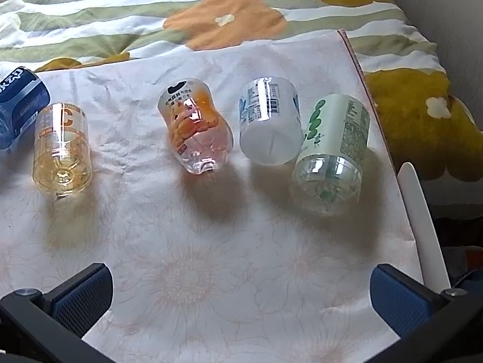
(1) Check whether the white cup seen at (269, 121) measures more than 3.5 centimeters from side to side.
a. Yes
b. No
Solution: a
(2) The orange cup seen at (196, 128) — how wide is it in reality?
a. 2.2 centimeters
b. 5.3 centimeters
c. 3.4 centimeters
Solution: b
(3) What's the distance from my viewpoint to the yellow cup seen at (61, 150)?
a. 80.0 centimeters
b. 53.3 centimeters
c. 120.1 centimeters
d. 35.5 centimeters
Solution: d
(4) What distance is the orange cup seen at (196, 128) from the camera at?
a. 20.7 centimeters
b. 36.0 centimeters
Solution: b
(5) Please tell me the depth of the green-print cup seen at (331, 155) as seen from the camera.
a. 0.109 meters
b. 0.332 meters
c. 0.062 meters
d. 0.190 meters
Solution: b
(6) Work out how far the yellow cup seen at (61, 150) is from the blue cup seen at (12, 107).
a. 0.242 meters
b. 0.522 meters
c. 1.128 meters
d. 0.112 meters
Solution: d
